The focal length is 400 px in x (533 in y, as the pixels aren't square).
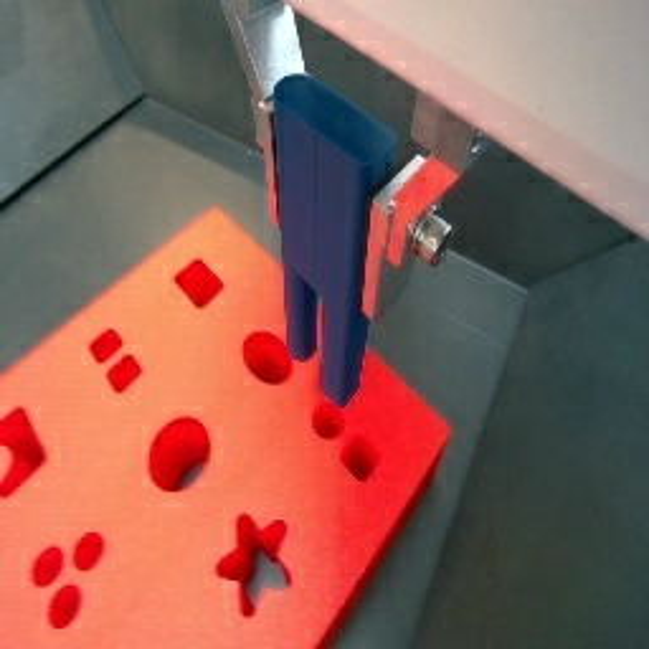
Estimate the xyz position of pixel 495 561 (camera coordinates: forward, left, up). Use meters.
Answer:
(0.211, -0.096, -0.096)

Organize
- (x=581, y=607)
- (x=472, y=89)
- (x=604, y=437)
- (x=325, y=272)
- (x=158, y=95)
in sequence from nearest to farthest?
(x=472, y=89) < (x=325, y=272) < (x=581, y=607) < (x=604, y=437) < (x=158, y=95)

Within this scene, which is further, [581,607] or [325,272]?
[581,607]

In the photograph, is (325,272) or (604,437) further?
(604,437)

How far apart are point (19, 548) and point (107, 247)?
0.24m

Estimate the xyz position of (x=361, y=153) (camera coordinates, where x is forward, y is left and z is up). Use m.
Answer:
(0.109, -0.012, 0.035)

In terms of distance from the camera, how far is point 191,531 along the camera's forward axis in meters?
0.21

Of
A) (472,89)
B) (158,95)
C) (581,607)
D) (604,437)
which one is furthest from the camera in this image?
(158,95)

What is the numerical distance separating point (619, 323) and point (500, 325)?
90mm

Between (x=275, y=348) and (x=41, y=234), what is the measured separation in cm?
29.3

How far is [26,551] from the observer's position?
205 millimetres

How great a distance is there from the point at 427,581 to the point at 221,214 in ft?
0.82

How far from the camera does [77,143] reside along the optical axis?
1.532ft

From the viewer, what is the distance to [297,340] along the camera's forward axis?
0.19 meters

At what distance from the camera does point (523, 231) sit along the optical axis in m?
0.32

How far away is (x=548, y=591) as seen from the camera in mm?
183

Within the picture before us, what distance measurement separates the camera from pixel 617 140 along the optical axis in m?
0.06

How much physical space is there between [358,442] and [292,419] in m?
0.04

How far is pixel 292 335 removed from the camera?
185mm

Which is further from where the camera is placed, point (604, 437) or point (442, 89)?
point (604, 437)

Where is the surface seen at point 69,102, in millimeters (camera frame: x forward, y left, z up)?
(466, 294, 198)

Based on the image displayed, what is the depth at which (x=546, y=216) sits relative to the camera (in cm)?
30.6
